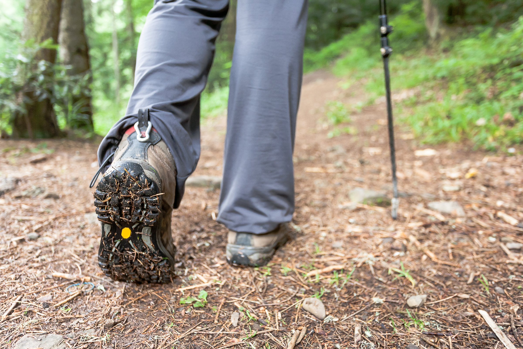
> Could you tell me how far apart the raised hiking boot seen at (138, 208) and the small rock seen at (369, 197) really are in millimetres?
approx. 598 millimetres
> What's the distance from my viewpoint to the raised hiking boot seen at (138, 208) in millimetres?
approx. 492 millimetres
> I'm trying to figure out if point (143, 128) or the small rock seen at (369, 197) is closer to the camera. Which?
point (143, 128)
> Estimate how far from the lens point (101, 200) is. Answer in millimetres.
approx. 486 millimetres
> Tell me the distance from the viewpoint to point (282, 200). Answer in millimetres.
approx. 659 millimetres
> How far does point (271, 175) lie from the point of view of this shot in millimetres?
approx. 636 millimetres
